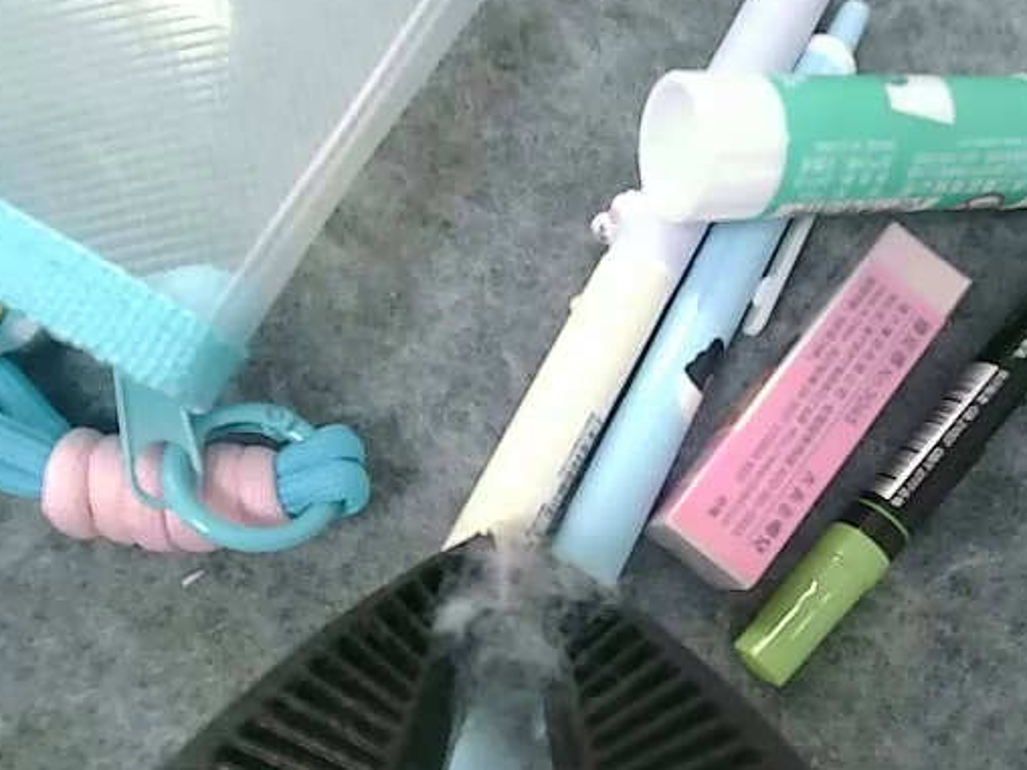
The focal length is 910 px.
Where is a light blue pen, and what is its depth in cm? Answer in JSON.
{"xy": [635, 475], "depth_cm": 13.6}
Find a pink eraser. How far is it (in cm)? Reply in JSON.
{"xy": [809, 407], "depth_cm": 13.5}
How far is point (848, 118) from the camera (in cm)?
12.5
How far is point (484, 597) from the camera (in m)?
0.11
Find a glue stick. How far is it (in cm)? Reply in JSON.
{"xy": [896, 140], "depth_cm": 12.8}
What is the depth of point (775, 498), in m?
0.13
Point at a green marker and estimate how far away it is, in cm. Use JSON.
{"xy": [967, 423], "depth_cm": 14.3}
